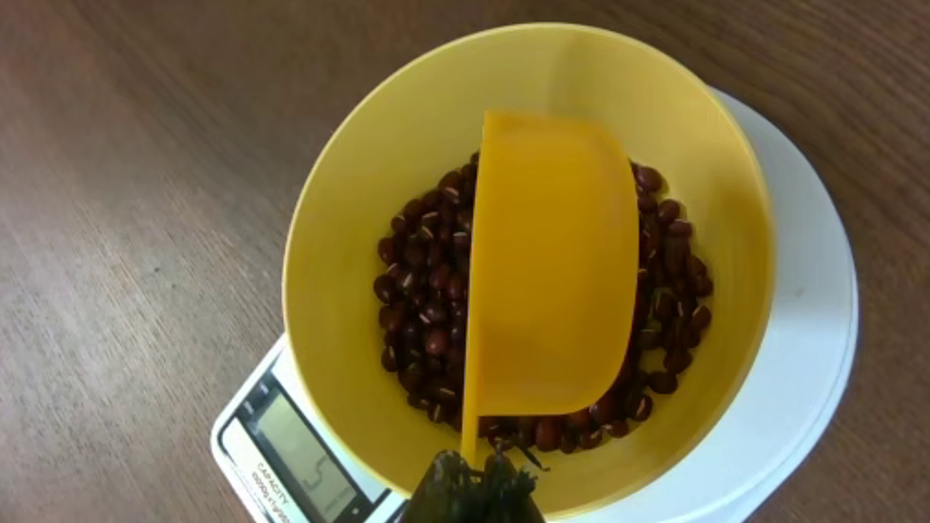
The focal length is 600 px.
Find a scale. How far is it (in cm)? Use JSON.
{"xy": [323, 507], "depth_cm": 21.1}
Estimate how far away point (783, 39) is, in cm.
21.6
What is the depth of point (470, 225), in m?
0.18
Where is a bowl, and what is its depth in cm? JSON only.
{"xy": [555, 69], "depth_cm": 15.9}
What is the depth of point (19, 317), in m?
0.31
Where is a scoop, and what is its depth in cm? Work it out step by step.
Pixel: (555, 225)
Opposite edges: (545, 413), (562, 119)
Size in the image = sqrt((562 - 545)^2 + (413 - 119)^2) = 294 px
True size: about 5.6 cm
Depth = focal length * true size / size in the image = 600 * 5.6 / 294 = 11.4 cm
